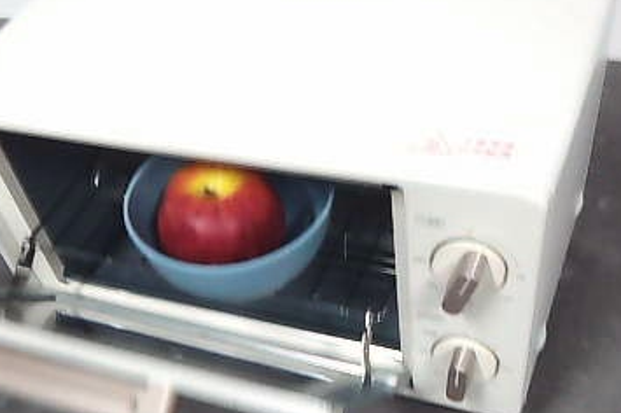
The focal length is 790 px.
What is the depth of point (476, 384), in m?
0.453
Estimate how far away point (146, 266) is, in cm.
52.7
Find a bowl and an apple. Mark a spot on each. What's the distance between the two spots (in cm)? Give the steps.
Bowl: pixel (254, 279), depth ≈ 46.3 cm
Apple: pixel (223, 214), depth ≈ 44.9 cm
Difference in the image plane ≈ 4.0 cm
Depth difference = 46.3 − 44.9 = 1.4 cm
Distance = √(difference in the image plane² + depth difference²) = √(4.0² + 1.4²) = 4.2 cm
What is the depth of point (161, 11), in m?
0.486
